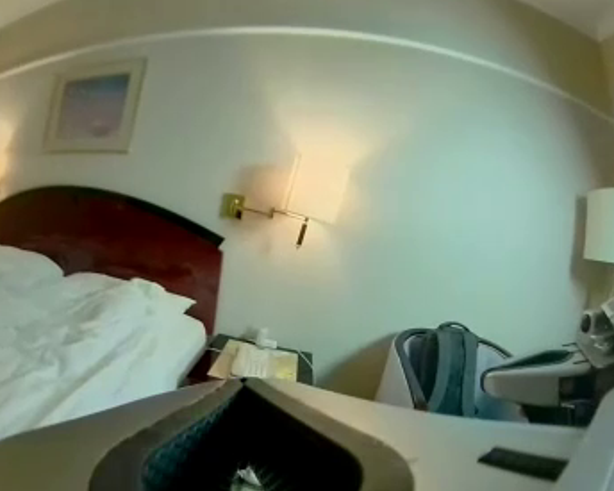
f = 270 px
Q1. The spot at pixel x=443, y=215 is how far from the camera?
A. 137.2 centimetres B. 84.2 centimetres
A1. A. 137.2 centimetres

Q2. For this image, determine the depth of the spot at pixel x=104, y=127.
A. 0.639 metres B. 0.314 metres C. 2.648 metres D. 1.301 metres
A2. D. 1.301 metres

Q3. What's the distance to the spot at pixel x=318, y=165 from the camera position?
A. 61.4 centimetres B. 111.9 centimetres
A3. B. 111.9 centimetres

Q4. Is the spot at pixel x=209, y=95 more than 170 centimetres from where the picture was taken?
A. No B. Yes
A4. A. No

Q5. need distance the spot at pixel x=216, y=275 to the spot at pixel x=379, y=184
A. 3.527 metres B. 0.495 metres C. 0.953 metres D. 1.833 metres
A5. C. 0.953 metres

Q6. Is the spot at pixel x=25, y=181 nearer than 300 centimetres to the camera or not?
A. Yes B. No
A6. A. Yes

